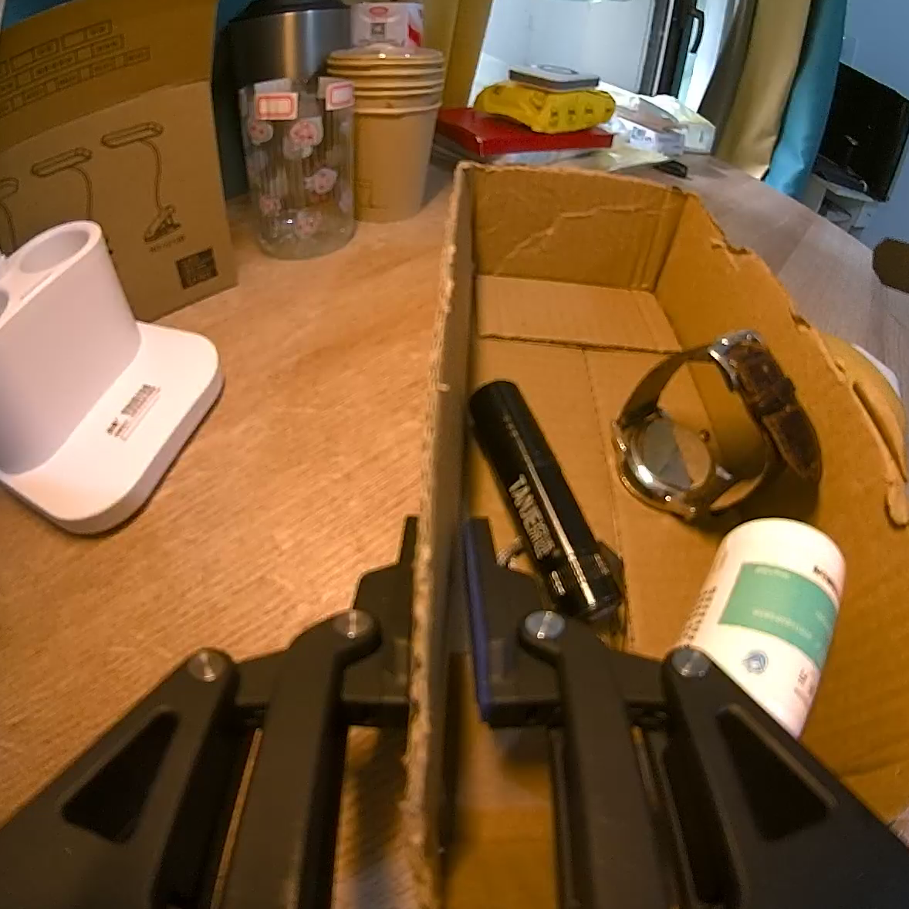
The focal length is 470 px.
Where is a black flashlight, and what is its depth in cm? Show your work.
Position in the image: (542, 496)
Edge pixels: (512, 516), (570, 487)
Apparent span = √((570 - 512)² + (516 - 487)²) = 65 px
Physical span ≈ 1.9 cm
Distance from the camera = focal length × physical span / apparent span = 470 × 1.9 / 65 = 13.7 cm
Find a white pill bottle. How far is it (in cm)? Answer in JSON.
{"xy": [773, 620], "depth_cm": 7.9}
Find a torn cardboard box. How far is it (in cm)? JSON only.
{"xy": [599, 280], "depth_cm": 24.2}
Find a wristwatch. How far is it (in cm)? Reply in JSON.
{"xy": [707, 434], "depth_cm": 17.4}
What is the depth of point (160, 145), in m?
0.164
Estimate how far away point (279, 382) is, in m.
0.191
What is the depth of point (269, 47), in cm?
22.4
